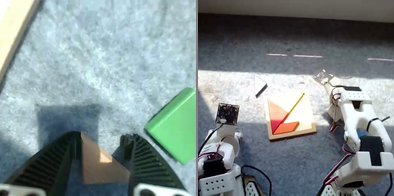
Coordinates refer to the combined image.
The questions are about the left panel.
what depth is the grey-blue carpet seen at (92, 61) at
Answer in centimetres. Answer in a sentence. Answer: The estimated depth of the grey-blue carpet seen at (92, 61) from the camera is 10.2 cm.
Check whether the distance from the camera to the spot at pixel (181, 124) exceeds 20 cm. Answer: No
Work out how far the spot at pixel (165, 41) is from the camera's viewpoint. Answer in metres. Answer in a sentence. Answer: From where the picture was taken, the spot at pixel (165, 41) is about 0.102 m away.
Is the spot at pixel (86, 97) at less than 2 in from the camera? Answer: No
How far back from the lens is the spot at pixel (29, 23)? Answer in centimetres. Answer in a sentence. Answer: The z-distance from the camera to the spot at pixel (29, 23) is 9.3 cm.
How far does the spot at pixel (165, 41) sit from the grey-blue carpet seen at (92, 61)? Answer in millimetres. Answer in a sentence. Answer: distance from the grey-blue carpet seen at (92, 61) to the spot at pixel (165, 41) is roughly 41 mm
